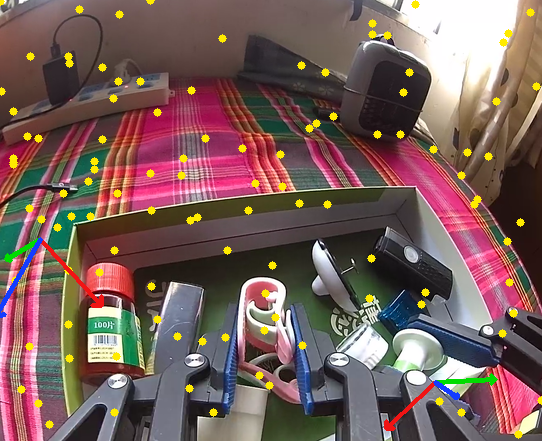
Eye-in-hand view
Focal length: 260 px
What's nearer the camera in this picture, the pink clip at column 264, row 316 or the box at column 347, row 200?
The pink clip.

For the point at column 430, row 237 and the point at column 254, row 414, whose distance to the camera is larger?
The point at column 430, row 237.

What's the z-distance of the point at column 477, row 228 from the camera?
9.7 in.

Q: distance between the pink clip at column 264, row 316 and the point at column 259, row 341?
0.5 in.

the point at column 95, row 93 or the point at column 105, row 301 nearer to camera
The point at column 105, row 301.

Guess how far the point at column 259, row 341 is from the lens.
4.2 in.

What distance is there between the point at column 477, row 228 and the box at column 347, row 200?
8.8 in.

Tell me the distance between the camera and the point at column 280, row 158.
9.3 in.

